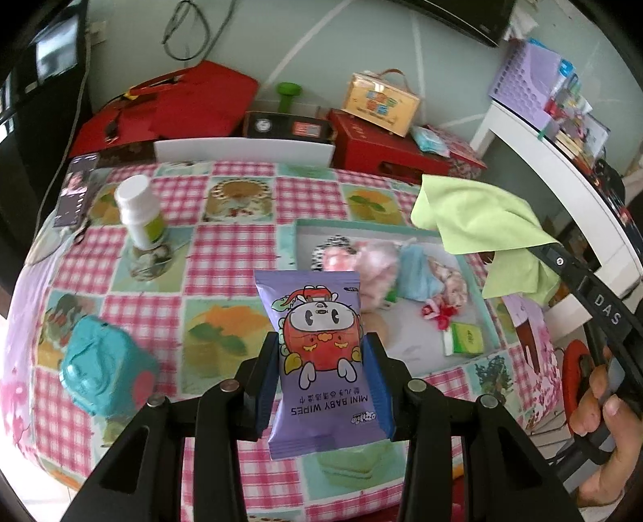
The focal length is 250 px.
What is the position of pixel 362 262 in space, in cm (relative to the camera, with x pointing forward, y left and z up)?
(26.2, -4.3, -0.2)

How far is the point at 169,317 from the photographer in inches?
9.99

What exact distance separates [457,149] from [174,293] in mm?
858

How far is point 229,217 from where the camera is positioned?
36.8 centimetres

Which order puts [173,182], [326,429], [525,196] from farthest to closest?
[525,196] > [173,182] > [326,429]

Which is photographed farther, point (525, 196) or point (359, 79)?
point (525, 196)

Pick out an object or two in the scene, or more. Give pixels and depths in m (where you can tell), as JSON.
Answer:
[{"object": "wipes pack", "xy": [321, 361], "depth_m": 0.106}, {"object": "white bottle", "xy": [138, 211], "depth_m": 0.246}, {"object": "tray", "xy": [477, 298], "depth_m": 0.352}, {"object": "teal toy", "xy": [102, 366]}, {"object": "bench", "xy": [239, 248], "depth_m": 0.338}]

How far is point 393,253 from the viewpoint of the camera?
0.276 metres

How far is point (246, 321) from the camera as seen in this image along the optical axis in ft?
0.902

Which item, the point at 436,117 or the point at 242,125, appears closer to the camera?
the point at 242,125

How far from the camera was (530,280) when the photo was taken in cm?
14.7

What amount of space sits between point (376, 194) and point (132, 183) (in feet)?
1.415

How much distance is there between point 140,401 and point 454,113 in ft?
3.663

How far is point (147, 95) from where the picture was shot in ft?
1.472

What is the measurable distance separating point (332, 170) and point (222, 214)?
25.1 cm

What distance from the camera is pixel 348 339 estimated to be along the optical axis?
0.114 metres

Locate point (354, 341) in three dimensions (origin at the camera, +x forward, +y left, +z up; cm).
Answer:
(11.4, -1.6, -3.8)

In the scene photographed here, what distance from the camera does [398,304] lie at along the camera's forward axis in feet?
1.093
